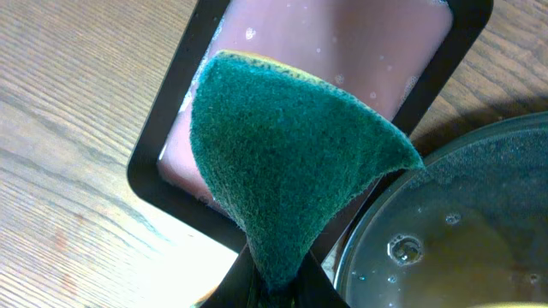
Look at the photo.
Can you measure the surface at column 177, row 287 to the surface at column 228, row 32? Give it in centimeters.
27.1 centimetres
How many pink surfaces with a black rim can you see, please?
Just one
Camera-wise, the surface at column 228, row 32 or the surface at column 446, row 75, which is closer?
the surface at column 446, row 75
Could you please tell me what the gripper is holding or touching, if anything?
The gripper is holding a dark teal sponge with a thin pale yellow edge.
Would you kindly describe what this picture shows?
A gripper holds a teal sponge above a wood-grain surface, with a black-rimmed pink tray-like object behind it and a dark, rounded, wet-looking container on the right.
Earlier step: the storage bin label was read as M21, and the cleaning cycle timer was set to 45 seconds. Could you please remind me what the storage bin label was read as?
M21
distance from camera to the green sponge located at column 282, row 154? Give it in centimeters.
6.7 centimetres
